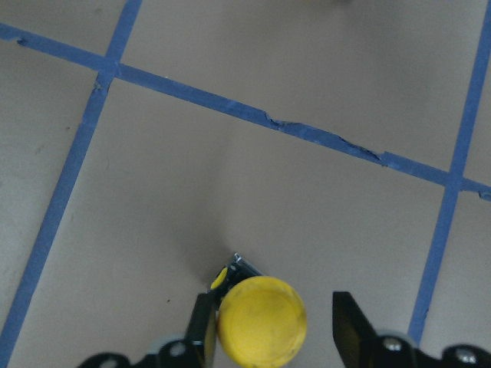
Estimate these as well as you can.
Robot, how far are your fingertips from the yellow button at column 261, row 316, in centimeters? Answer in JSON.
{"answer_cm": 1.5}
